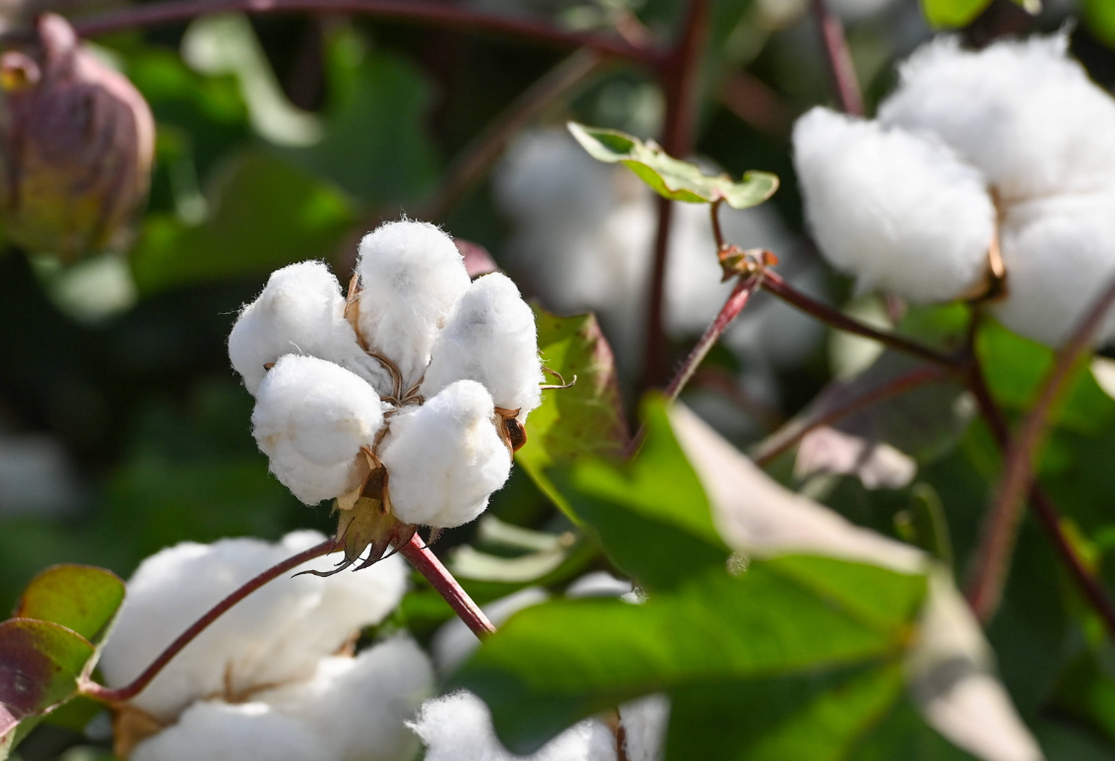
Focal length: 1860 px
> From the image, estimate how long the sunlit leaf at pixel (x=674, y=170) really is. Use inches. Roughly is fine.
Around 2 in, longest side.
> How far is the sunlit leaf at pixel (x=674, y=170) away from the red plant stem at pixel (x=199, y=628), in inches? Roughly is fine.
Just about 6 in.
